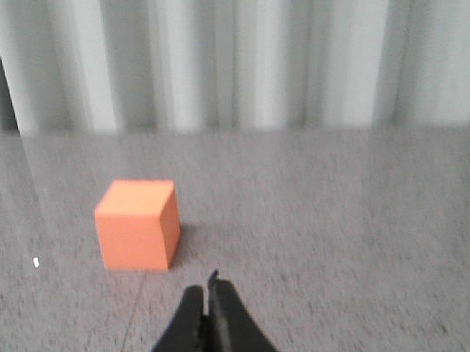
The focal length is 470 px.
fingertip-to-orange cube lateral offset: left: 6.1cm
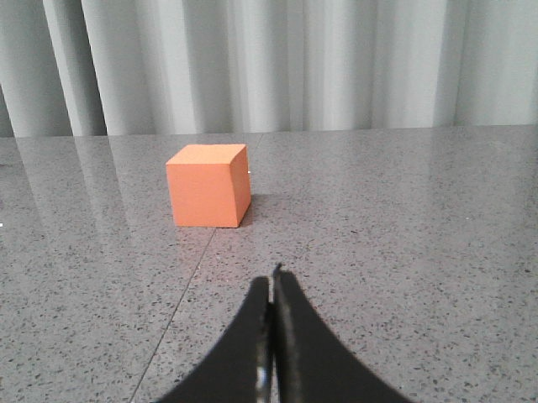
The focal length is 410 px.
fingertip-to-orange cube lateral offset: left: 5.6cm
